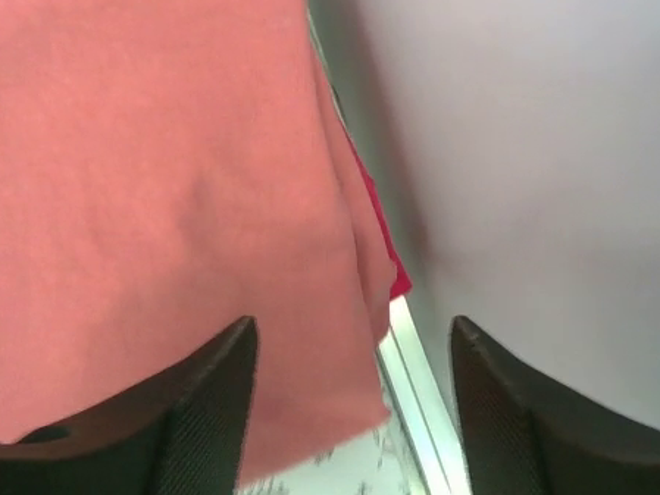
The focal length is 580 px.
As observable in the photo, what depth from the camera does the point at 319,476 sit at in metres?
0.25

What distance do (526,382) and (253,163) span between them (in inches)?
5.15

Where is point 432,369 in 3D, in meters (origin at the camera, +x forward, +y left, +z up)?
(0.257, -0.046, -0.055)

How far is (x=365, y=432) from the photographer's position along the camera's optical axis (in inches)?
9.11

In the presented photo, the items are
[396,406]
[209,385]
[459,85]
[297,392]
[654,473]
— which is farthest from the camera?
[396,406]

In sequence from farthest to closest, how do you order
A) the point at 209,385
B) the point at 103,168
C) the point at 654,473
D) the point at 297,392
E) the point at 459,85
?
1. the point at 297,392
2. the point at 103,168
3. the point at 459,85
4. the point at 209,385
5. the point at 654,473

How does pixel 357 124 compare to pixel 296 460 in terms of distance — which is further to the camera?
pixel 357 124

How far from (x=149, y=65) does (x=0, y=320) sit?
0.10 m

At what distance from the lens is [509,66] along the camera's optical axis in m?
0.14

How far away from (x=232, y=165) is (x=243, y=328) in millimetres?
81

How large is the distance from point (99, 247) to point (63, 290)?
18 millimetres

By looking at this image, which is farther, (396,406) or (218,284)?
(396,406)

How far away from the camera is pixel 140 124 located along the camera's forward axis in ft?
0.65

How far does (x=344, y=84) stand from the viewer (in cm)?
26.4

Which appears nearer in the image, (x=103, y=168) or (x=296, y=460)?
(x=103, y=168)

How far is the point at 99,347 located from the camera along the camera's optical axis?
19.5 cm

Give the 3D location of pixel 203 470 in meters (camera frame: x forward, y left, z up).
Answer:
(0.100, 0.022, -0.039)

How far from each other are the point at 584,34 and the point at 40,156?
0.557 feet

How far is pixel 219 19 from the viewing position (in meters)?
0.20

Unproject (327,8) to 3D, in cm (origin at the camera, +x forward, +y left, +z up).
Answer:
(25.8, 0.1, 10.7)

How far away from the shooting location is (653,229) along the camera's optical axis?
0.11m

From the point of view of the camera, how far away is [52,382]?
7.59 inches

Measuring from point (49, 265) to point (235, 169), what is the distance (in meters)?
0.07
